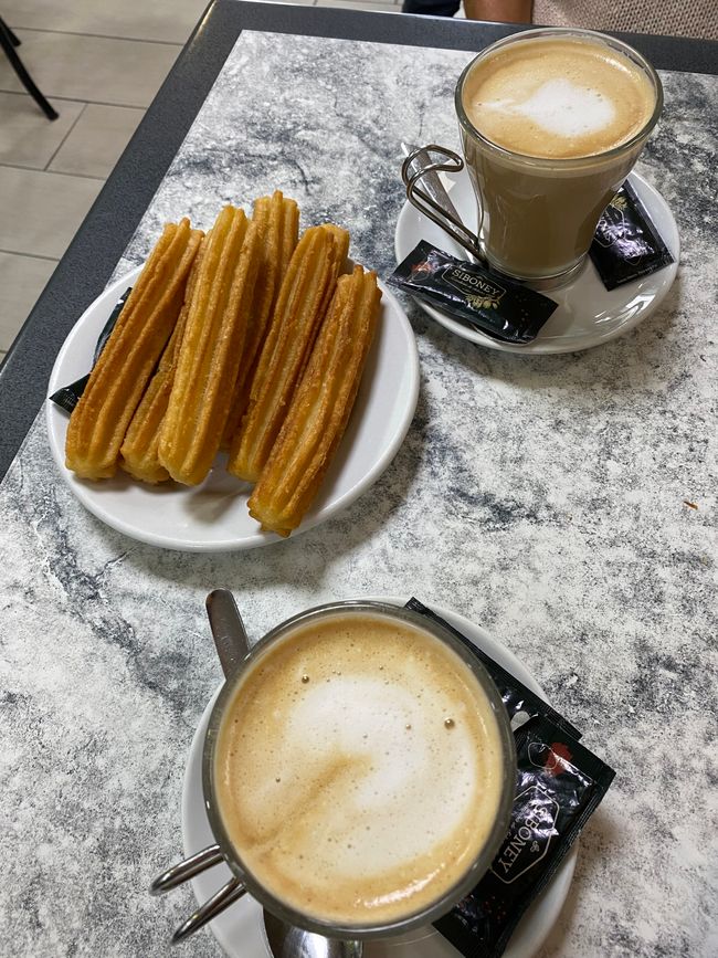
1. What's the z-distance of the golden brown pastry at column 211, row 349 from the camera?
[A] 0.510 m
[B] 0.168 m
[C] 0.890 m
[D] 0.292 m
A
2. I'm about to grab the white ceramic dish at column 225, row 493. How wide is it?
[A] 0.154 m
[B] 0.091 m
A
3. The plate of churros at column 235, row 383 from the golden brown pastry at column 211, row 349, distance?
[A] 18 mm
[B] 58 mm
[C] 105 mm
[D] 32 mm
A
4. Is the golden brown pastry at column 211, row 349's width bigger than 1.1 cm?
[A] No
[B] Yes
B
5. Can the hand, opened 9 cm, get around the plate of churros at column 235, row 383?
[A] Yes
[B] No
B
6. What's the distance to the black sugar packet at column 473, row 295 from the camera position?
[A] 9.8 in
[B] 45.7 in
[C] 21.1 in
C
